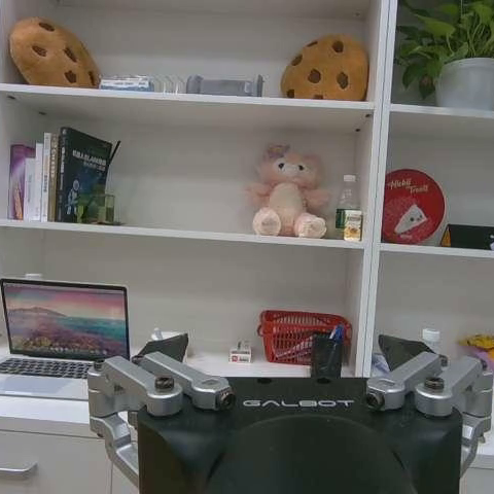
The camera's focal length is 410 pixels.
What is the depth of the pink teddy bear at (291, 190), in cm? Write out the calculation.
Real size ~ 22.1 cm
Edges: (248, 188), (327, 193)
Apparent size = sqrt((327 - 248)**2 + (193 - 188)**2) = 79 px
Distance from the camera = focal length * real size / apparent size = 410 * 22.1 / 79 = 114.7 cm
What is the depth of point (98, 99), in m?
1.031
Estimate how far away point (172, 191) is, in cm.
124.2
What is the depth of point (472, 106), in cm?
101.7
